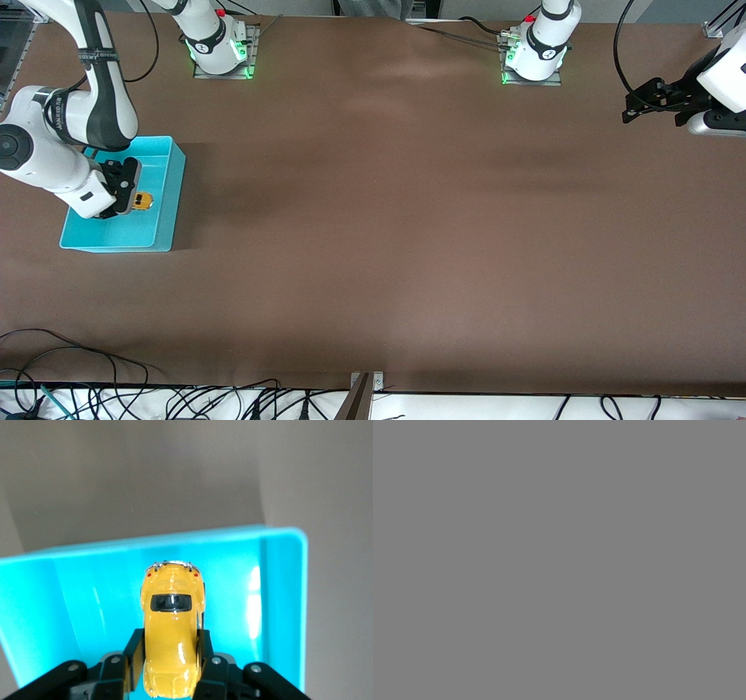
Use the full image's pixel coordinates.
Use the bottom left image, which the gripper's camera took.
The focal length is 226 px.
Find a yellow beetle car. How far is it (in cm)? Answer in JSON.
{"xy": [172, 639], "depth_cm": 13.9}
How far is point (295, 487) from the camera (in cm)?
26.5
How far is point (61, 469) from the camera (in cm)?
28.3
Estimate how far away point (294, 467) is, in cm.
25.9
